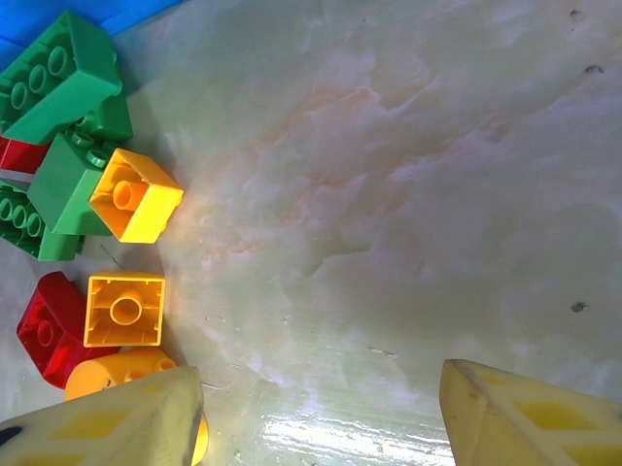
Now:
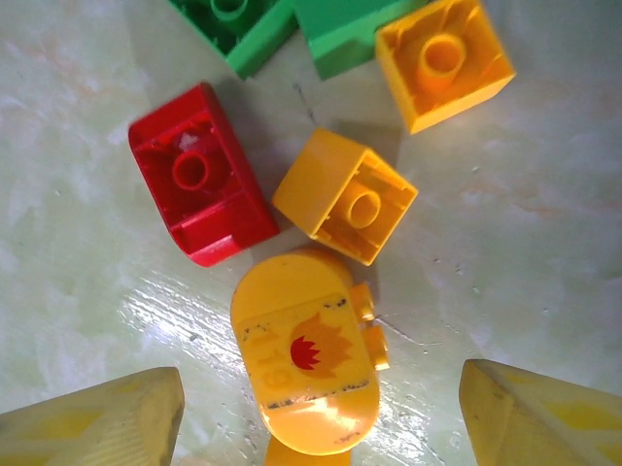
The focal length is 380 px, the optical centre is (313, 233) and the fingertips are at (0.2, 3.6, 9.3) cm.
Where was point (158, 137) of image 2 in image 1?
[25, 321]
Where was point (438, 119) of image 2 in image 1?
[159, 225]
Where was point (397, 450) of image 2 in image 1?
out of view
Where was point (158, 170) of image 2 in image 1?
[33, 341]
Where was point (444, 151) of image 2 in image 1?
[181, 241]
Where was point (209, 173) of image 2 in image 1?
[52, 330]
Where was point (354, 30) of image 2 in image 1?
[76, 209]
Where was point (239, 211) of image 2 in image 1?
[69, 345]
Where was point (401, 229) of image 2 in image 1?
[180, 307]
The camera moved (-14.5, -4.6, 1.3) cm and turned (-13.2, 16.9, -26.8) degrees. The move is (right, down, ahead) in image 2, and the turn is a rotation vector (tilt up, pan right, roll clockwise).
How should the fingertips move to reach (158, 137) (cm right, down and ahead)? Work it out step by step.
In image 1: (25, 321)
Lens distortion: small
With the camera's turn undone = (25, 321) rotated by (13.2, -16.9, 26.8) degrees = (-207, 25)
Shift in x = -207 - 158 = -365 px
Pixels from centre = -207 - 313 = -520 px
Depth = (focal length * move right - pixels from centre * move ahead) / shift = (380 * (-14.5) - (-520) * 1.3) / (-365) = (-5510 - (-676)) / (-365) = -4834 / (-365) = 13.2 cm
Right of the camera = (x - centre x) * depth / focal length = (158 - 313) * 13.2 / 380 = -5.4 cm
Down from the camera = (y - centre y) * depth / focal length = (137 - 233) * 13.2 / 380 = -3.3 cm
Offset = (right, down, depth) - fingertips = (-5.4, -3.3, 13.2) - (0.2, 3.6, 9.3) = (-5.6, -6.9, 3.9) cm
Would closing now pinch that exact spot? no
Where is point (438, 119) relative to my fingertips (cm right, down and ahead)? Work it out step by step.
In image 1: (159, 225)
Lens distortion: small
With the camera's turn undone = (159, 225) rotated by (13.2, -16.9, 26.8) degrees = (45, 10)
Shift in x = 45 - 438 = -393 px
Pixels from centre = 45 - 313 = -268 px
Depth = (focal length * move right - pixels from centre * move ahead) / shift = (380 * (-14.5) - (-268) * 1.3) / (-393) = (-5510 - (-348.4)) / (-393) = -5161.6 / (-393) = 13.1 cm
Right of the camera = (x - centre x) * depth / focal length = (438 - 313) * 13.1 / 380 = 4.3 cm
Down from the camera = (y - centre y) * depth / focal length = (119 - 233) * 13.1 / 380 = -3.9 cm
Offset = (right, down, depth) - fingertips = (4.3, -3.9, 13.1) - (0.2, 3.6, 9.3) = (4.1, -7.5, 3.8) cm
Would closing now pinch that exact spot? no
